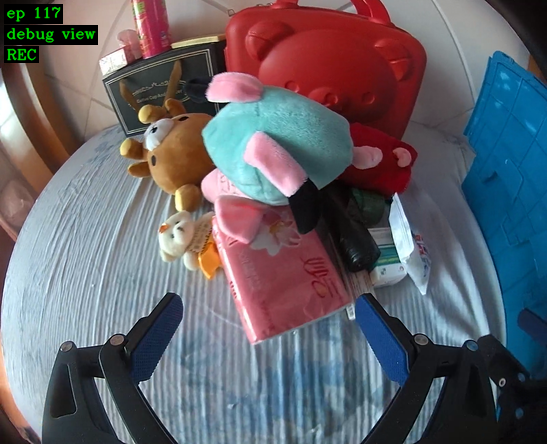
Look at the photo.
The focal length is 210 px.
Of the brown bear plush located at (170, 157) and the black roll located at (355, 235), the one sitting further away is the brown bear plush.
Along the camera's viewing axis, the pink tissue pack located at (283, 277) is 16.0 cm out.
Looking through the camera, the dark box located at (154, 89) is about 30.0 cm away.
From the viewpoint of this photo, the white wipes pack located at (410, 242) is 14.9 cm away.
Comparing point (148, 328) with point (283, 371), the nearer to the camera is point (148, 328).
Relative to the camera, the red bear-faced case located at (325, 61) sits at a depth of 18.9 cm.
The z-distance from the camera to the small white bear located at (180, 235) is 20.4 cm.
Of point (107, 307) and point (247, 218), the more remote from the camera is point (107, 307).
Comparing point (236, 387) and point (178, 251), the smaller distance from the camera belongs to point (236, 387).
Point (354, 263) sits 18.0 cm from the camera.
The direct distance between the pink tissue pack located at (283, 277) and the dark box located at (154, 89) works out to 42.6 cm.
